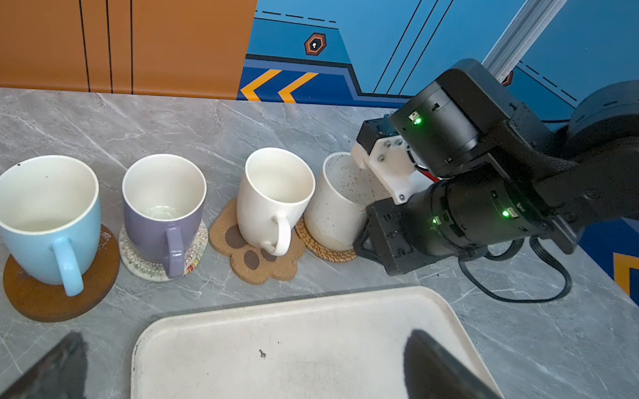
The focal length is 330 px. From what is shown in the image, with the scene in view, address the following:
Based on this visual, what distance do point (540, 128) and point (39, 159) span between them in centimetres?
40.7

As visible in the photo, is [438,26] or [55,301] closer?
[55,301]

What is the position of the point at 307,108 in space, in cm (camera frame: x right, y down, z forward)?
(-2.9, -17.6, 68.4)

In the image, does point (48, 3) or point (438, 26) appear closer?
point (48, 3)

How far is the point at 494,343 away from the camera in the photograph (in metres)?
0.495

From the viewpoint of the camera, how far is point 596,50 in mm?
722

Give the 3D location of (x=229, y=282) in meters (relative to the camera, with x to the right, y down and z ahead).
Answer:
(-0.109, 0.091, 0.392)

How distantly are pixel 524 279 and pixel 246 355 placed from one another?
17.57 inches

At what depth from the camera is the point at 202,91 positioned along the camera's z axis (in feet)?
1.980

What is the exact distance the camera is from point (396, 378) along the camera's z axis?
0.406 metres

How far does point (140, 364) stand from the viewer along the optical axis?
30.2 centimetres

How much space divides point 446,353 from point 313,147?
534 millimetres

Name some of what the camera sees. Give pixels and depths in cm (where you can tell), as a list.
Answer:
- lilac cup [163, 209]
- paw coaster [256, 263]: 41.5 cm
- brown disc coaster [60, 297]
- plain white cup [272, 199]
- white woven coaster [143, 266]: 35.3 cm
- speckled white cup [339, 204]: 40.6 cm

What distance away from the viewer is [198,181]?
356 millimetres

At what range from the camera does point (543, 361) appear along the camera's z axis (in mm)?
508

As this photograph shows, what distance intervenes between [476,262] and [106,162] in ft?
1.849

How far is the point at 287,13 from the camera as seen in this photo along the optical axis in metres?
0.566

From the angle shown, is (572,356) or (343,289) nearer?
(343,289)
